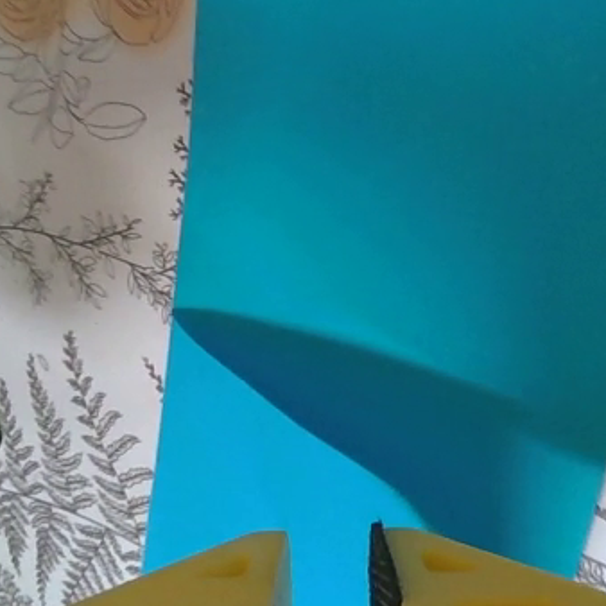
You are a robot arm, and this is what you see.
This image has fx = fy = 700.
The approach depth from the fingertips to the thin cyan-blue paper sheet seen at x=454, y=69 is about 0.048 meters.
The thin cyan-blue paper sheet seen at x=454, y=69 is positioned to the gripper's right.
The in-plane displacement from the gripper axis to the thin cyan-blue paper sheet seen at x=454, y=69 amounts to 0.020 meters right and 0.057 meters up.
